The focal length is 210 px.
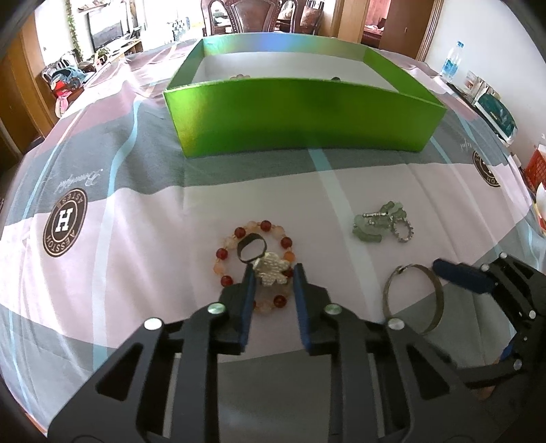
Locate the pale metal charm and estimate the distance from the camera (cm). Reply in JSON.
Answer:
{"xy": [271, 271], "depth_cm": 12.1}

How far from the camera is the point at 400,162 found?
0.197 m

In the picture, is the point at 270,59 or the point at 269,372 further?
the point at 270,59

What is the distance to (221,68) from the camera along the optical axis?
25.7 centimetres

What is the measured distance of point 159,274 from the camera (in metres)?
0.125

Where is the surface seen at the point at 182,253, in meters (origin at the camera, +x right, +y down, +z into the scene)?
(-0.063, 0.026, 0.134)

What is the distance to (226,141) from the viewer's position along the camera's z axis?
6.68 inches

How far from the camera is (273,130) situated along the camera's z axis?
16.7cm

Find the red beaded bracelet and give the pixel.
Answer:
[253,269]

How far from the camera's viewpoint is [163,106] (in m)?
0.229

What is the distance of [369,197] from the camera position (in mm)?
169

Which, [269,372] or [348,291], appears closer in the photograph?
[269,372]

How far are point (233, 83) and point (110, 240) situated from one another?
154 mm

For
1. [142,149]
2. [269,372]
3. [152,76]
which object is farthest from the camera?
[152,76]

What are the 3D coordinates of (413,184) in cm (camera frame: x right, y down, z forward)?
(14.6, -3.3, 18.3)

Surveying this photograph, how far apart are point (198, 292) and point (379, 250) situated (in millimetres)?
133

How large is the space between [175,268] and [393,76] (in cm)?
34.8

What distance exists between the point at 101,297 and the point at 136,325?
0.040m

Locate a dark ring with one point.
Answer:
(252, 249)

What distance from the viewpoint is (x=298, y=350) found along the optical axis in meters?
0.108

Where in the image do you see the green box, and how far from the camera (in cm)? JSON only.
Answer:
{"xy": [300, 116], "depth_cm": 15.7}
